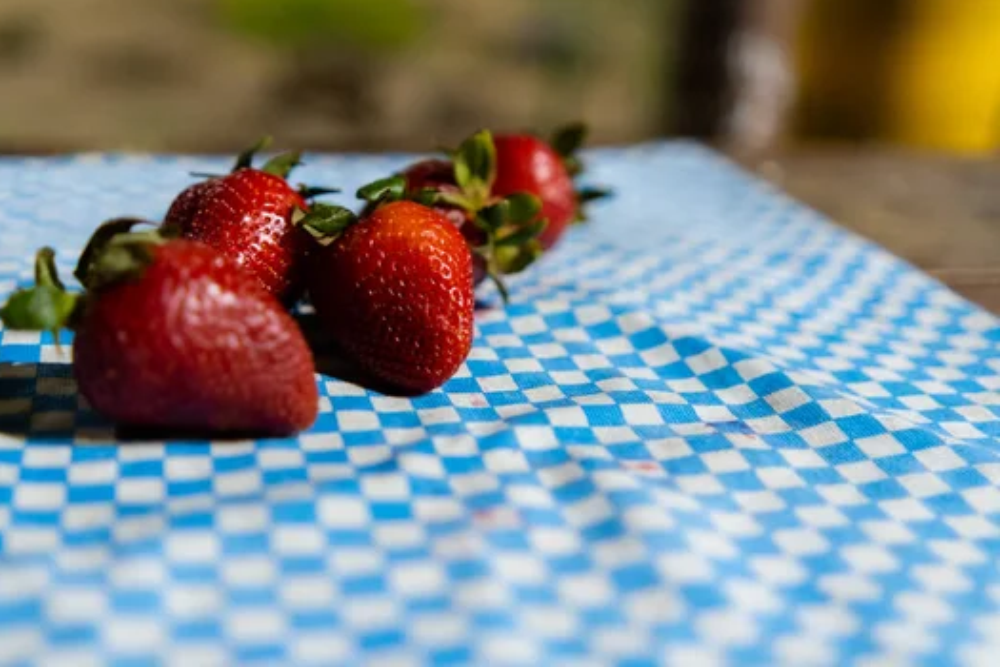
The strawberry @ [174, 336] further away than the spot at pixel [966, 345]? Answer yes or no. no
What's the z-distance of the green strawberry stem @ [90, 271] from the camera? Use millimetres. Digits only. 301
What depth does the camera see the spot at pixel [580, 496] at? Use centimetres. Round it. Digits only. 30
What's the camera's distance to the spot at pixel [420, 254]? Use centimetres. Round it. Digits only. 33
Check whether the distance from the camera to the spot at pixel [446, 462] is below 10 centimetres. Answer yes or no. no
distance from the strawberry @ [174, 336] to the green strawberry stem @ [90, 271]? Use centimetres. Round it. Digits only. 2
